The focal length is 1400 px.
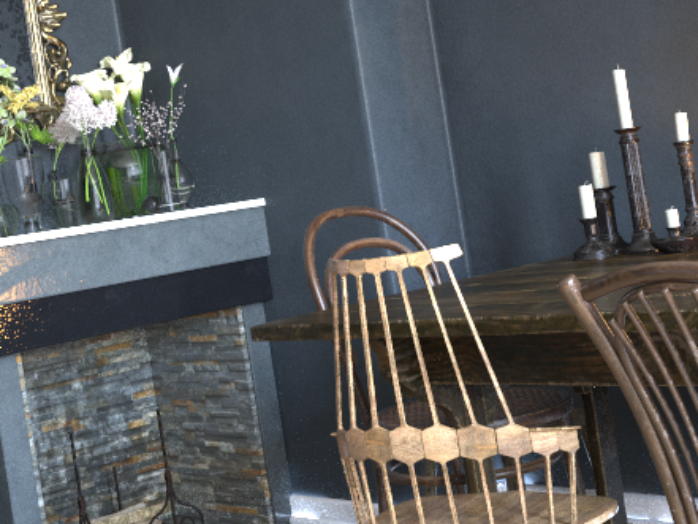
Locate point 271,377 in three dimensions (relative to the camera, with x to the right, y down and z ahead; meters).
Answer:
(-0.23, 0.34, 4.21)

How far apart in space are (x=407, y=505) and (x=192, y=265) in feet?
5.09

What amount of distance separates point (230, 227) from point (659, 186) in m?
1.24

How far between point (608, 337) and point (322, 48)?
2.18 metres

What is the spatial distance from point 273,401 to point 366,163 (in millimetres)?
832

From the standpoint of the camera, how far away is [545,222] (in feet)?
12.4

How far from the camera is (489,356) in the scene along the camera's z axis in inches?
104

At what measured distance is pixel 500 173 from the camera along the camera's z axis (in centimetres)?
387

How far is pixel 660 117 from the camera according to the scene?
3478mm

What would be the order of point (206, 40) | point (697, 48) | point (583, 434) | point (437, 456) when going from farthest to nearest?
point (206, 40) > point (583, 434) > point (697, 48) > point (437, 456)

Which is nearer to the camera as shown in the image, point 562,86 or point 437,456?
point 437,456

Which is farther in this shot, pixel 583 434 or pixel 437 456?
pixel 583 434

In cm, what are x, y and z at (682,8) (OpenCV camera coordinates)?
(79, -60, 339)

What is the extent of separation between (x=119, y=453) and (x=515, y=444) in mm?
2427

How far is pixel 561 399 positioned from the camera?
307 cm

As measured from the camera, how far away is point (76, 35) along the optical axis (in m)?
4.46

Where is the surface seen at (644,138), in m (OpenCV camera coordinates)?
(0.72, -0.30, 3.52)

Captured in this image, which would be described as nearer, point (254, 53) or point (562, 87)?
point (562, 87)

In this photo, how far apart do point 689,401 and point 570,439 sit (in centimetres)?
136

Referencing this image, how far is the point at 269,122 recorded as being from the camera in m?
4.08

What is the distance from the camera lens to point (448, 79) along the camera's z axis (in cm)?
396

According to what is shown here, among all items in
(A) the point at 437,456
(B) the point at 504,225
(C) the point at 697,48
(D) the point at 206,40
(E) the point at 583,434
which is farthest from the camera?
(D) the point at 206,40

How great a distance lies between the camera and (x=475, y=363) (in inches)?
105
